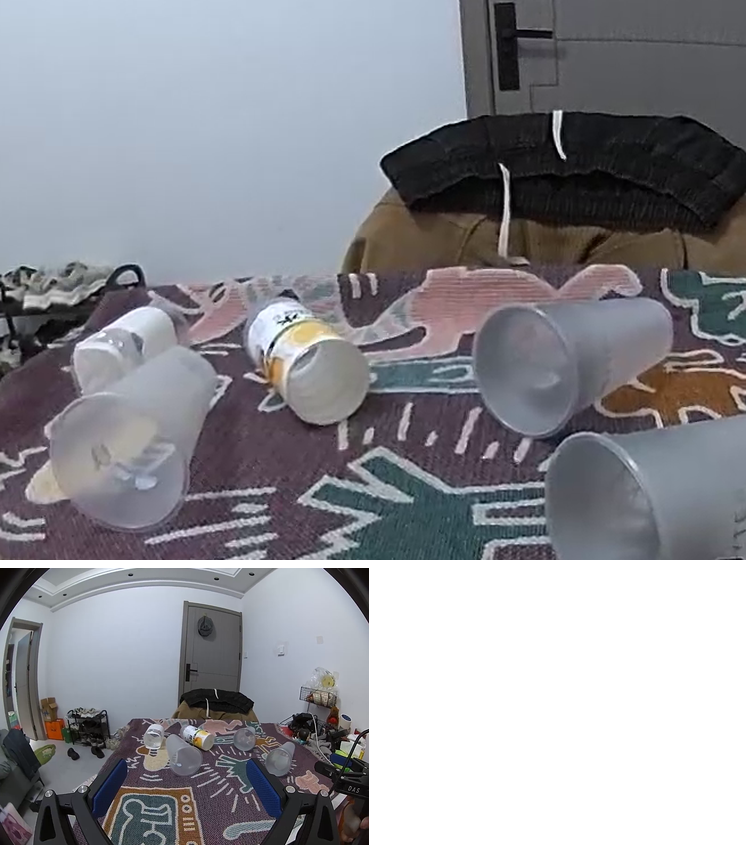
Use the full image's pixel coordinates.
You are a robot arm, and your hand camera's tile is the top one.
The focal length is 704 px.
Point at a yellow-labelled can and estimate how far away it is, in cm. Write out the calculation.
Position in the image: (309, 364)
Edge pixels: (276, 392), (336, 332)
Size in pixels = √((336 − 276)² + (392 − 332)²) = 85 px
Actual size ≈ 5.7 cm
Distance from the camera = focal length × actual size / size in pixels = 704 × 5.7 / 85 = 47.2 cm
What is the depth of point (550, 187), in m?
0.830
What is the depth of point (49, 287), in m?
1.804
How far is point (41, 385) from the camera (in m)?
0.529
